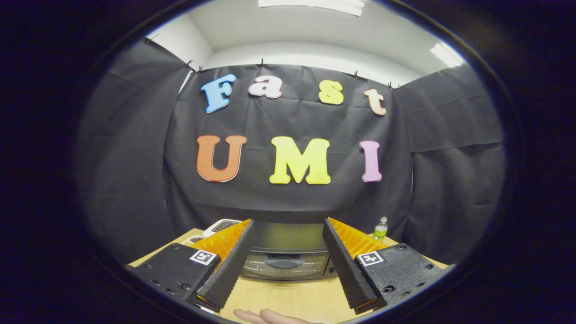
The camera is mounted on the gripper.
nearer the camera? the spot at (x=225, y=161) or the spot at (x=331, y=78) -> The spot at (x=225, y=161) is closer to the camera.
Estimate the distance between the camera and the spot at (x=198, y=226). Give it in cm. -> Around 77.5cm.
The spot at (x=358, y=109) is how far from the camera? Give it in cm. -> That's 98.2cm.
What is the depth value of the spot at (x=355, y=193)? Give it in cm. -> Approximately 84.6cm.
